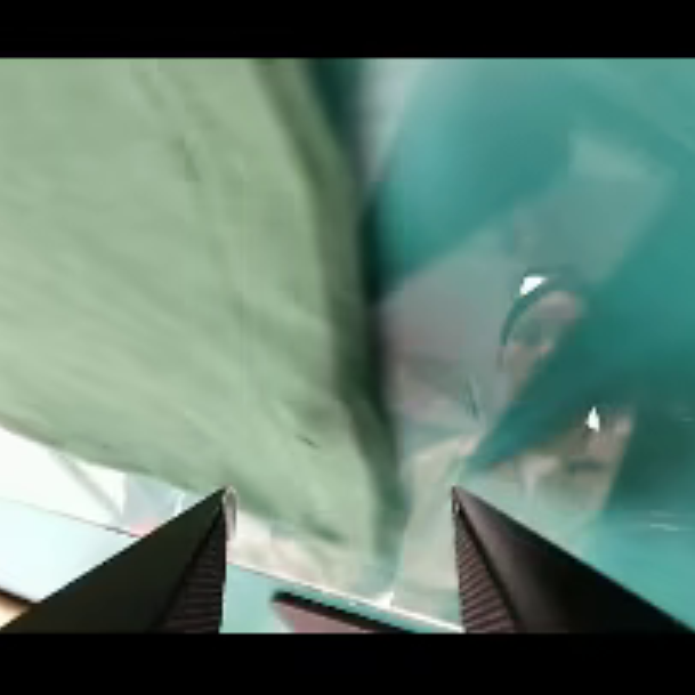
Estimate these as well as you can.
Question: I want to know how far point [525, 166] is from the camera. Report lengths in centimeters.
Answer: 13 centimeters.

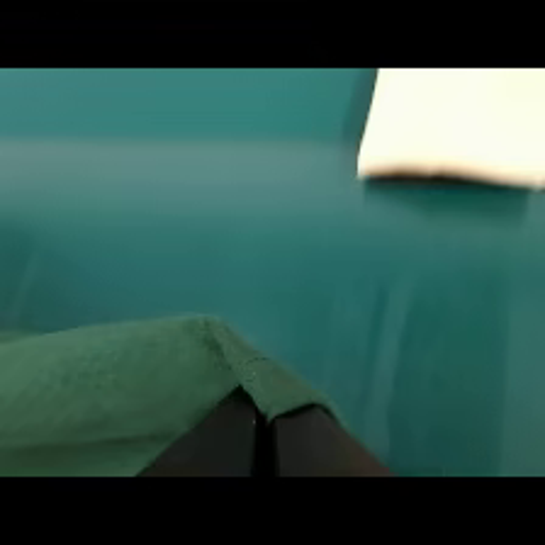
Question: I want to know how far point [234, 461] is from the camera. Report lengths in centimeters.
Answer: 11 centimeters.

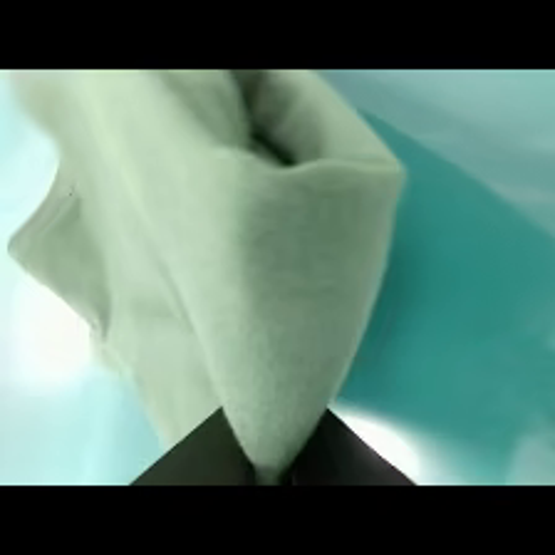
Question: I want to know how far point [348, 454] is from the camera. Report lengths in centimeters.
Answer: 12 centimeters.

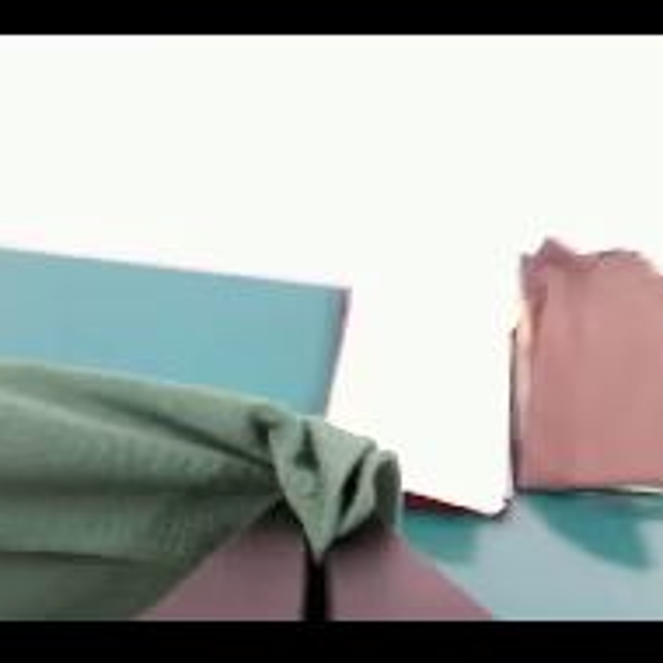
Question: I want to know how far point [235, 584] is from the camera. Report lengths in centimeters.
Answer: 11 centimeters.

